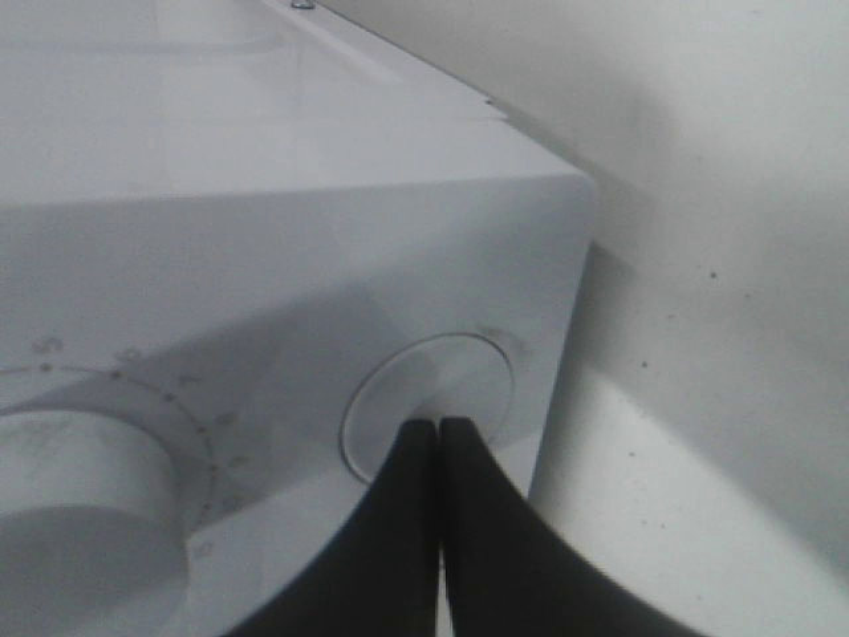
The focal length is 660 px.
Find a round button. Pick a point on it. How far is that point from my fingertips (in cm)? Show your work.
Where the fingertips would meet: at (426, 467), depth ≈ 12.0 cm
Round button: at (453, 374), depth ≈ 12.1 cm
Ahead = object depth - fingertip depth = 12.1 - 12.0 = 0.1 cm
Right of the fingertips ≈ 0.5 cm
Down from the fingertips ≈ -1.7 cm
Total distance = sqrt(ahead^2 + right^2 + down^2) = sqrt(0.1^2 + 0.5^2 + (-1.7)^2) = 1.8 cm
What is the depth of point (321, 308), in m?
0.10
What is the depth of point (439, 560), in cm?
10.3
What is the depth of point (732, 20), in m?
0.11
